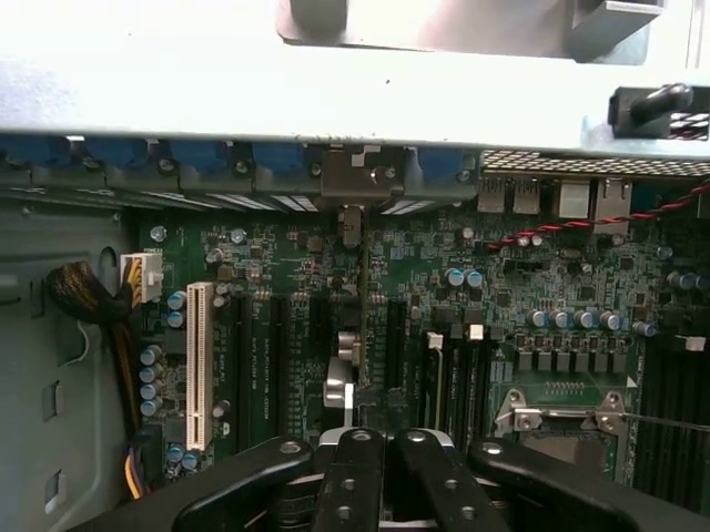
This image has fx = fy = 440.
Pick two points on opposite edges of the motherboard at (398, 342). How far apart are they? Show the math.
True size: about 28.6 cm
Edges: (142, 337), (666, 349)
Size in the image = sqrt((666 - 142)^2 + (349 - 337)^2) = 524 px
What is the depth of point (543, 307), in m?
0.236
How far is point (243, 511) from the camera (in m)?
0.090
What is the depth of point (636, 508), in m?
0.078
